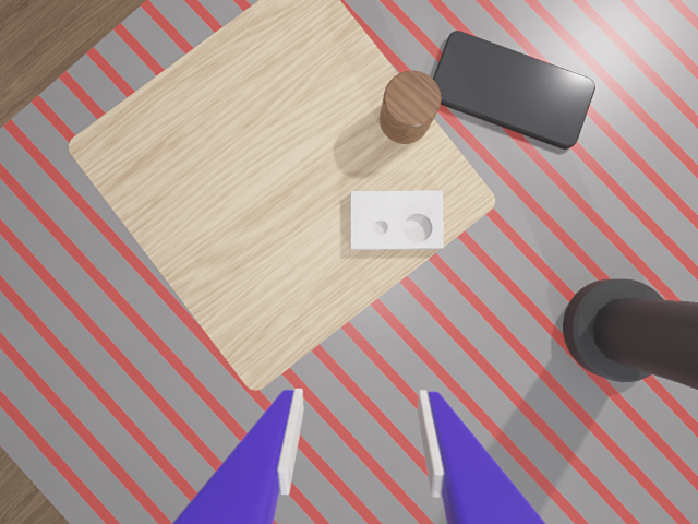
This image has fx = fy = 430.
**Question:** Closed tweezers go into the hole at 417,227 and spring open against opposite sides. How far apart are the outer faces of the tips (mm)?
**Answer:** 26

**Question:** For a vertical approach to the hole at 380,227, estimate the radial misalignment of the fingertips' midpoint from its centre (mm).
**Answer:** 89

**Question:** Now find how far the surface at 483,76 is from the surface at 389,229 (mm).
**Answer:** 166

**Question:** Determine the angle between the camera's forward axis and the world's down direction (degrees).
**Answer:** 3

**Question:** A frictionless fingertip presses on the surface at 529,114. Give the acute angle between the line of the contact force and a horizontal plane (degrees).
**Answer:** 90

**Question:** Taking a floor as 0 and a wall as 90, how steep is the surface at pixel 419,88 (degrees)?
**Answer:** 0

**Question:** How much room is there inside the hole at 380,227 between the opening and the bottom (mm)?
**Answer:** 4

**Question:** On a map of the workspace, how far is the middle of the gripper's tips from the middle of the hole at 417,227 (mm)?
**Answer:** 104

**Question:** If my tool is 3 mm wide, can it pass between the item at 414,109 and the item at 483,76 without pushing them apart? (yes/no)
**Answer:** Yes.

